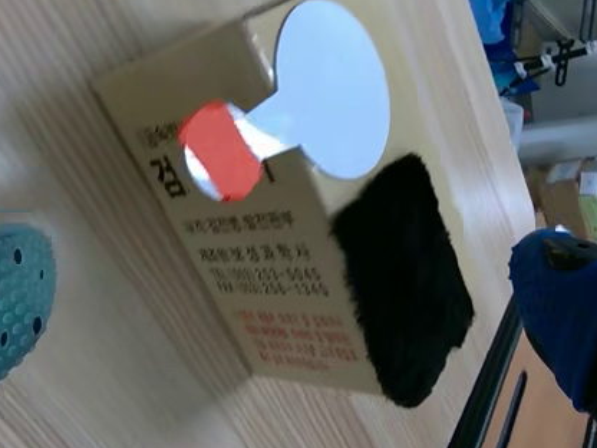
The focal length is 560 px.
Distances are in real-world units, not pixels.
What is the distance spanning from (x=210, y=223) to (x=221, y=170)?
85 mm

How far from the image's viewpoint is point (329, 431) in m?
0.36

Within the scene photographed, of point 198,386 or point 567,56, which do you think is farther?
point 567,56

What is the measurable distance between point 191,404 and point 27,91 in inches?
6.50

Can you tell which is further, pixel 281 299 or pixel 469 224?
pixel 469 224

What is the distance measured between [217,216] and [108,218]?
0.05 m

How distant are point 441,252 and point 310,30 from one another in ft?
0.37

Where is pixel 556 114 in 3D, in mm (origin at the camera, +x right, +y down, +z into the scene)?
(1094, -467, 2318)

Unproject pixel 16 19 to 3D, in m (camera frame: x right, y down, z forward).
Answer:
(-0.118, -0.086, 0.242)

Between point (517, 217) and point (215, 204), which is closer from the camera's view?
point (215, 204)

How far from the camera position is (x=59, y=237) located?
0.25m

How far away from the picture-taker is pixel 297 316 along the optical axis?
10.09 inches

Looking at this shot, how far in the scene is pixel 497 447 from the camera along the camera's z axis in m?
0.53

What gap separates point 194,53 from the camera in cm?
20.7

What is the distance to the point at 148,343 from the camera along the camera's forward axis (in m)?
0.27

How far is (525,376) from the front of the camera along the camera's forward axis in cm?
59.6

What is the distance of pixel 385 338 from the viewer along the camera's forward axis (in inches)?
8.85
